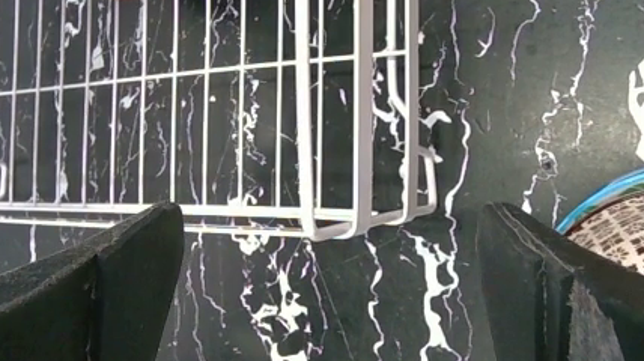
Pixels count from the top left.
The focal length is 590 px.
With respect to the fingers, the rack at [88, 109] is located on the left.
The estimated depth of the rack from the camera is 46.7 cm.
